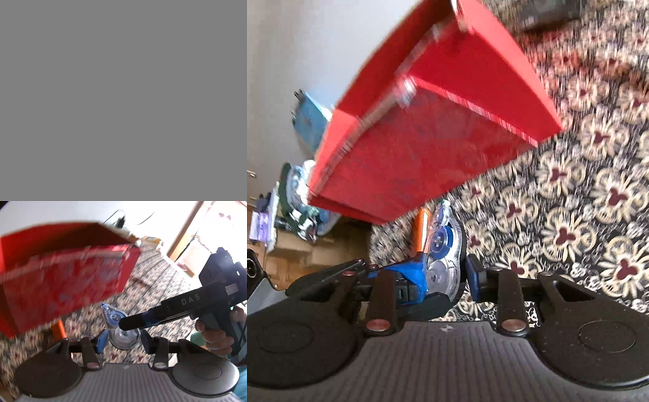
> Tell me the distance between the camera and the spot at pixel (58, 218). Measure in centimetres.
42.4
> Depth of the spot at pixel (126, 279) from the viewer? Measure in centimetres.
27.2
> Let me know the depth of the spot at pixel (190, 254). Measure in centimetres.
209.1
